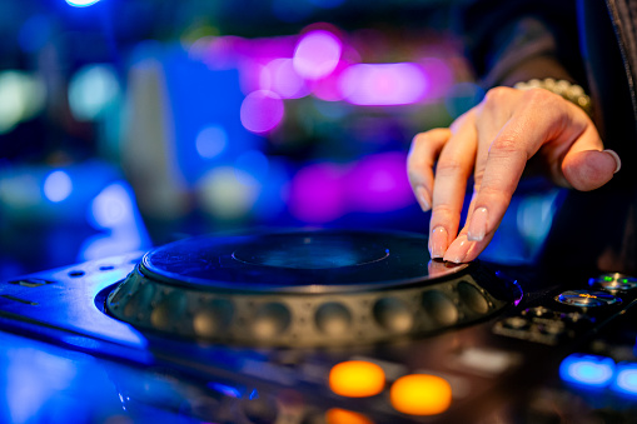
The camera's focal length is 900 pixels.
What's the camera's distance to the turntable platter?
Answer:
Around 407 millimeters.
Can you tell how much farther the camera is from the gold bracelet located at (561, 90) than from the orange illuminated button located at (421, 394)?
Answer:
Depth difference is 278 millimeters.
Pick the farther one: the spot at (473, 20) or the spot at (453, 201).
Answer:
My answer is the spot at (473, 20).
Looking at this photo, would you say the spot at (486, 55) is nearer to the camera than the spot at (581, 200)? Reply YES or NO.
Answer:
NO.
